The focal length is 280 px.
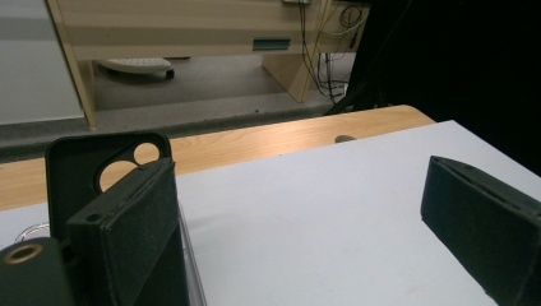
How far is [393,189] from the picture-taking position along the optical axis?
1.221ft

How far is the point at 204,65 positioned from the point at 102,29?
94.9 cm

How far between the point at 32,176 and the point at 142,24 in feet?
3.44

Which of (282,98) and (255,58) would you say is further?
(255,58)

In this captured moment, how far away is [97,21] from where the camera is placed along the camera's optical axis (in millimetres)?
1082

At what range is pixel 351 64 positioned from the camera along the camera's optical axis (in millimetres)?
1816

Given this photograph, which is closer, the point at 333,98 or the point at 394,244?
the point at 394,244

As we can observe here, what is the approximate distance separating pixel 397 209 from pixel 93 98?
1.62 meters

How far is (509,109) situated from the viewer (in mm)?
1051

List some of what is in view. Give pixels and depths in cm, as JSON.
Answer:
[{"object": "case", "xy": [78, 170], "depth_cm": 18.7}]

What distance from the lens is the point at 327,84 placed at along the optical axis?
183.6 cm

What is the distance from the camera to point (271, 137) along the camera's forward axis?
1.489 feet

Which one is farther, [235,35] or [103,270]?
[235,35]

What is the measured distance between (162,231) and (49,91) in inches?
55.03

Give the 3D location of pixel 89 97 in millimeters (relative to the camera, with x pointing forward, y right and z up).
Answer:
(1313, -865, 262)

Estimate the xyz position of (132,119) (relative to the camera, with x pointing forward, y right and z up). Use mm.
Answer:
(1428, -719, 171)

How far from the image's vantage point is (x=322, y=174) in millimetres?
374

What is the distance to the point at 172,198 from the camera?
90 mm
